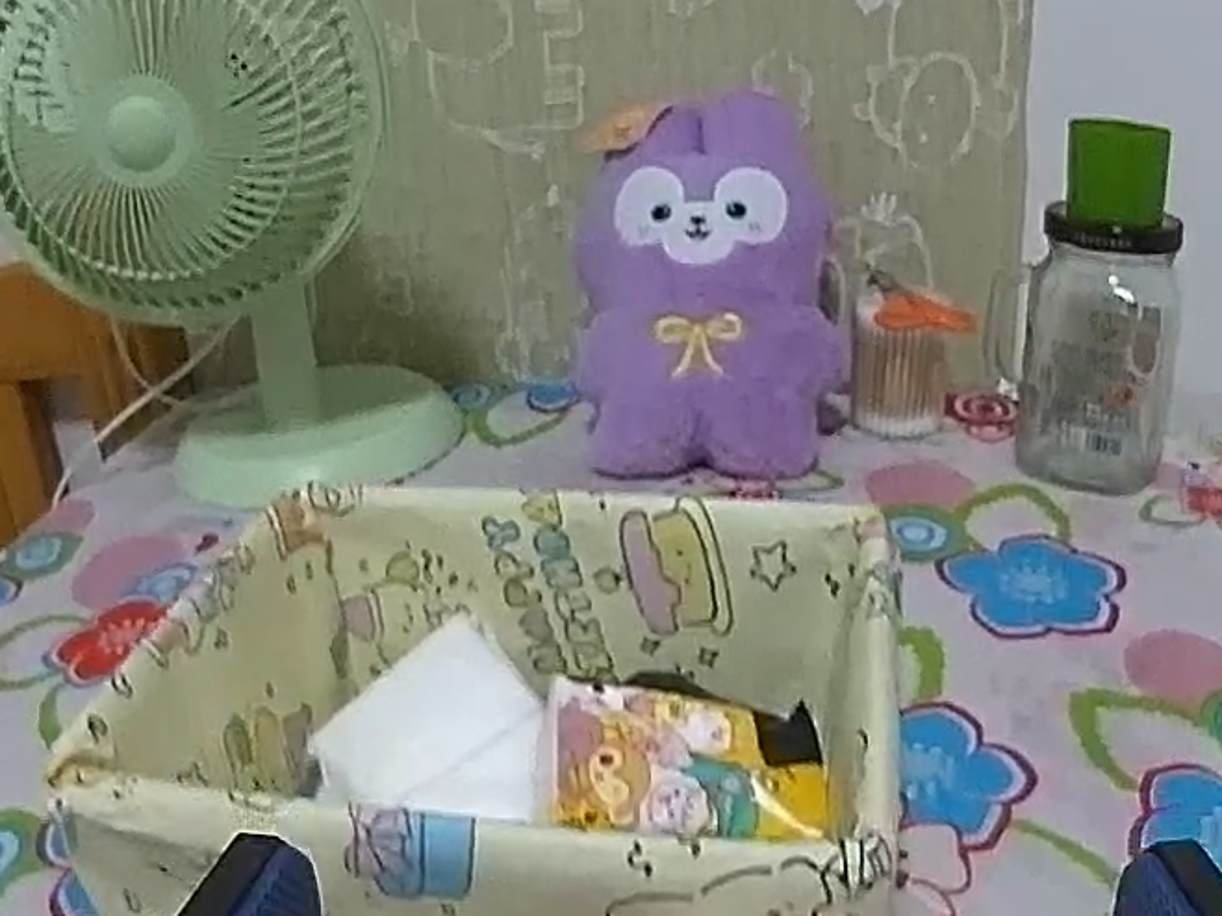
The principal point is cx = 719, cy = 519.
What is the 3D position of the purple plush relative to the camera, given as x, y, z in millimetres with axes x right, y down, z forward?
[-3, -98, 571]

